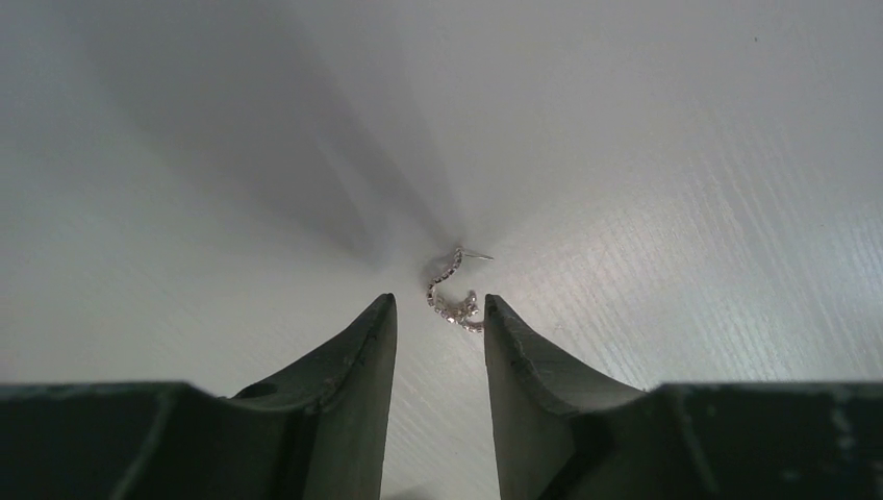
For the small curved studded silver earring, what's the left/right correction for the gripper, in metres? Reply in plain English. The left/right gap between the gripper fingers and the small curved studded silver earring measures 0.007m to the right.
